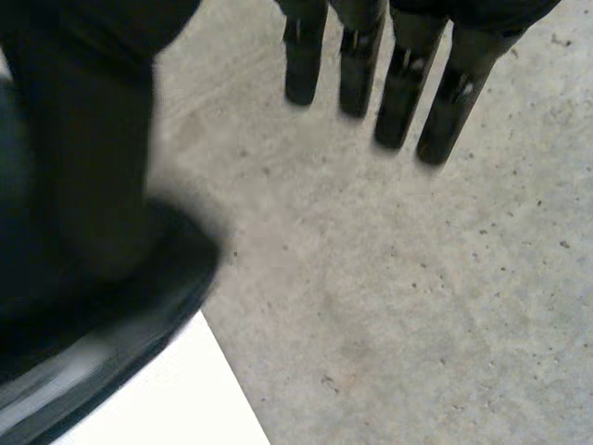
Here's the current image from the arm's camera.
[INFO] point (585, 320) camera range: 17.0 inches
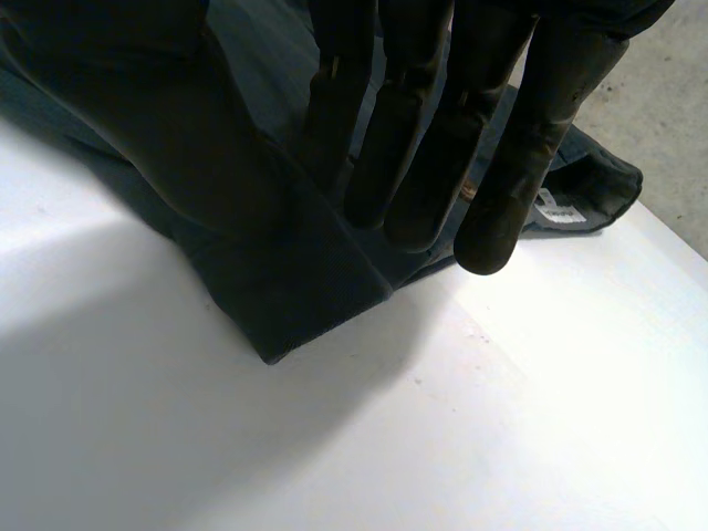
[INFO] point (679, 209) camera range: 22.6 inches
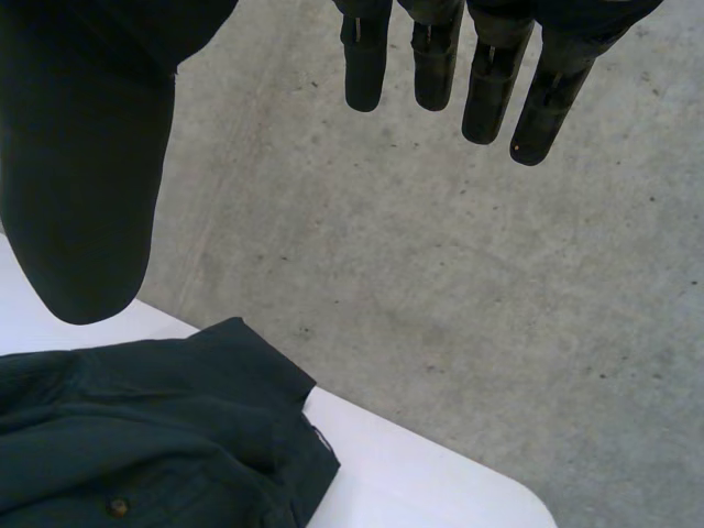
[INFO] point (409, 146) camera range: 24.7 inches
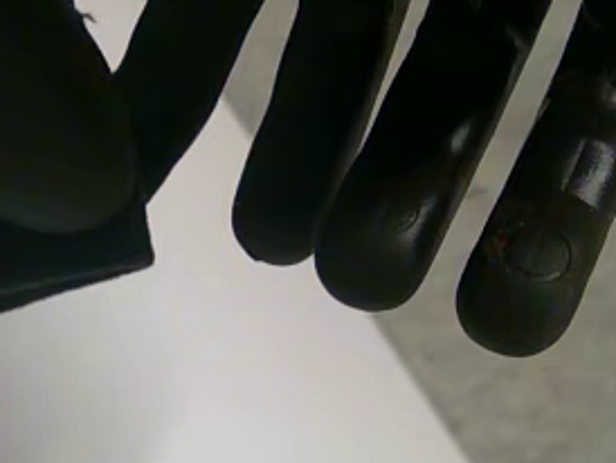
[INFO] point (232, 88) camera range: 24.0 inches
